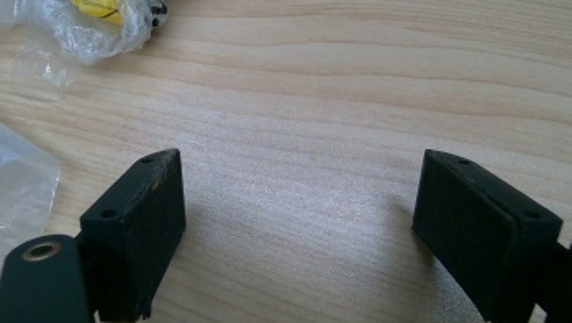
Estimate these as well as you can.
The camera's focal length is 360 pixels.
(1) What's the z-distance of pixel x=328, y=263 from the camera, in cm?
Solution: Around 10.1 centimetres.
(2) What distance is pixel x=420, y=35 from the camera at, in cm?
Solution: About 14.6 centimetres.
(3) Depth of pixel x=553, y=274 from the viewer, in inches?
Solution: Somewhere near 2.5 inches.
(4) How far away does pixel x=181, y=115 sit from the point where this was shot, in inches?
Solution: 4.8 inches, roughly.
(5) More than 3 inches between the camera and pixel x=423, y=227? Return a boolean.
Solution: true
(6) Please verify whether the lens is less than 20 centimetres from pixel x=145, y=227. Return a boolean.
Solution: true
